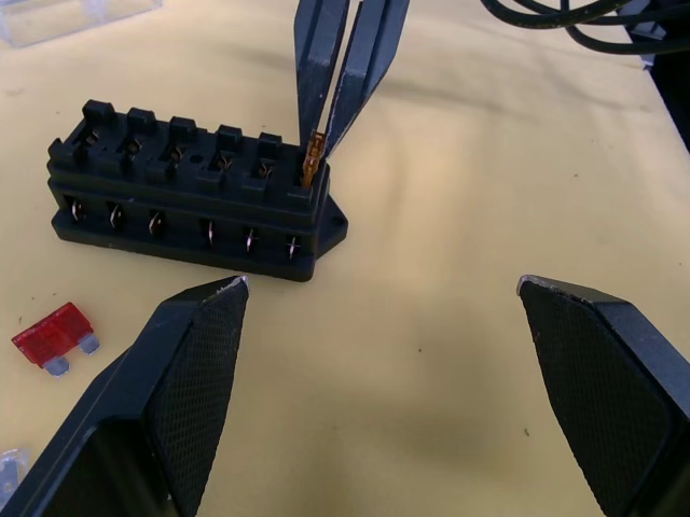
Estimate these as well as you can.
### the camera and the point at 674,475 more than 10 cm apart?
No

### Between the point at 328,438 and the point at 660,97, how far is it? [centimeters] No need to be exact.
Approx. 32 cm

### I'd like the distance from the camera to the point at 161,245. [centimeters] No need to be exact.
Approx. 15 cm

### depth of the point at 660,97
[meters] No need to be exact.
Approx. 0.28 m

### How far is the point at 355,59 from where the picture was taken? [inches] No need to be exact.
Approx. 5 in

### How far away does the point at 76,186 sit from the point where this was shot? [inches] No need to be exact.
Approx. 6 in

